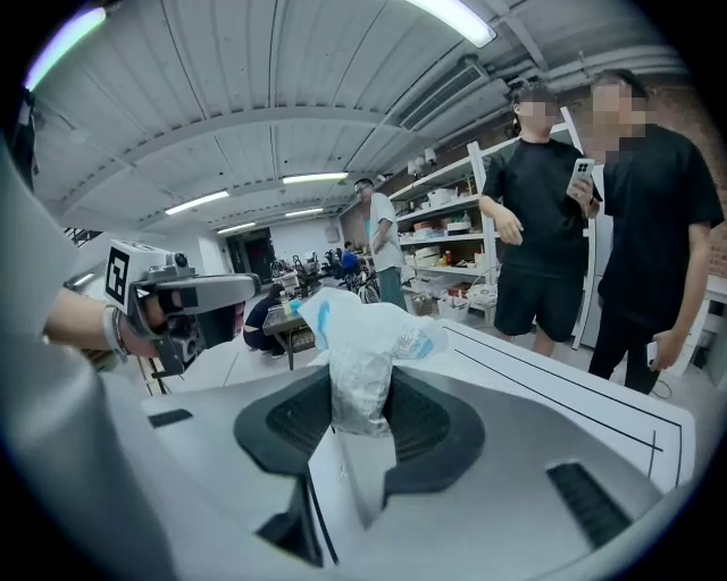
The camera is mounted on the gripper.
From where the picture was taken, the spot at (214, 224) is about 4.3 meters away.
The nearer to the camera, of the spot at (225, 212) and the spot at (383, 286), is the spot at (383, 286).
For the spot at (434, 257) versus the spot at (397, 263), the deeper object is the spot at (434, 257).
The spot at (280, 304) has a depth from the camera of 1.7 meters.
From where the picture was taken, the spot at (437, 148) is about 2.2 meters away.
Measured in 3D, the distance from the spot at (214, 224) to the spot at (225, 212) is 0.8 meters.
The vector from the spot at (383, 286) to the spot at (434, 257) has a length of 1.2 meters.
